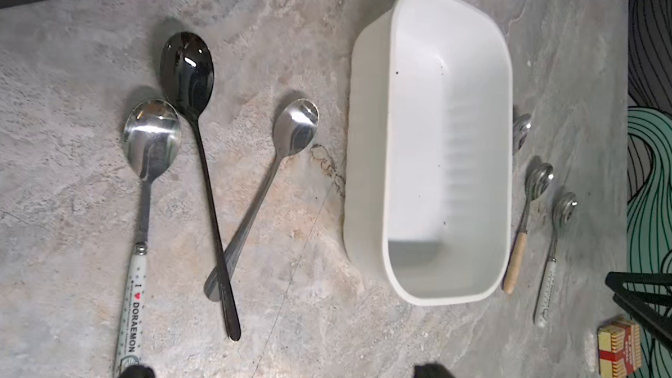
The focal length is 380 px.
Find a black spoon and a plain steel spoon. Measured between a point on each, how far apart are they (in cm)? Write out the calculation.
Black spoon: at (188, 74), depth ≈ 25.2 cm
Plain steel spoon: at (537, 180), depth ≈ 48.8 cm
Difference in the image plane ≈ 39.7 cm
Depth difference = 48.8 - 25.2 = 23.6 cm
Straight-line distance = √(difference in the image plane² + depth difference²) = √(39.7² + 23.6²) = 46.2 cm
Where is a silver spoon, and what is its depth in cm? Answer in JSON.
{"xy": [297, 121], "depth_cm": 30.1}
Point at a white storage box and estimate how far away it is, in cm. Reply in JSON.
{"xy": [428, 194], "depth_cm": 39.4}
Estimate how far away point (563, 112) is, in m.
0.542
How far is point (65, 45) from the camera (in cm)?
23.9
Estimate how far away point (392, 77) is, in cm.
28.8
